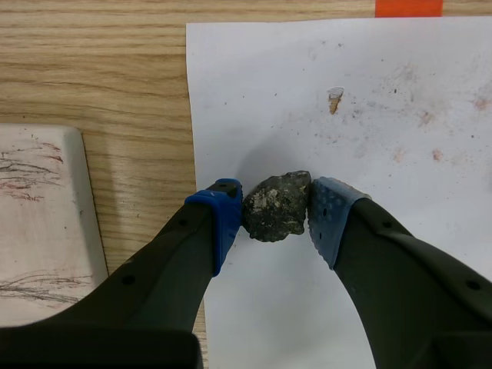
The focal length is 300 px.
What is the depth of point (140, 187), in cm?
12.3
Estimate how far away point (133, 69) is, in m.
0.107
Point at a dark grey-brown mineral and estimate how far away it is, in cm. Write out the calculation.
Pixel: (277, 206)
Edges: (243, 206), (307, 206)
Apparent size = 307 − 243 = 64 px
Real size ≈ 2.7 cm
Distance = focal length × real size ÷ apparent size = 300 × 2.7 ÷ 64 = 12.7 cm
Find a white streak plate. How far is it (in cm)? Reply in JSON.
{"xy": [38, 223], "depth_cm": 11.7}
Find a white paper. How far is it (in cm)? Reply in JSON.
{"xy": [400, 100], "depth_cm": 10.3}
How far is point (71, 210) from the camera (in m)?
0.114
